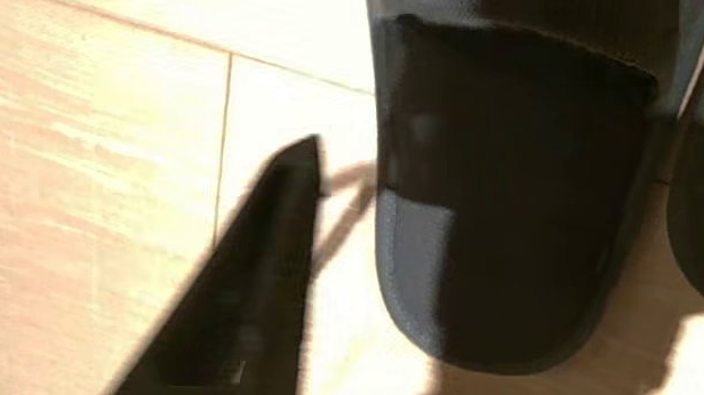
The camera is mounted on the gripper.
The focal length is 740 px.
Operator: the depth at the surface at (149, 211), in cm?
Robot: Approximately 28.5 cm.
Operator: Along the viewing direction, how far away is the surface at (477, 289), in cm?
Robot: Looks like 24.2 cm.
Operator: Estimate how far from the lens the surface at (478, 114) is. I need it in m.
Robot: About 0.213 m.
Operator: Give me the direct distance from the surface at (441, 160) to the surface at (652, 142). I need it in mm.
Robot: My estimate is 63 mm.
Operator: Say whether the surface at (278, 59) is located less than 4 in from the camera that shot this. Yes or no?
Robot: no
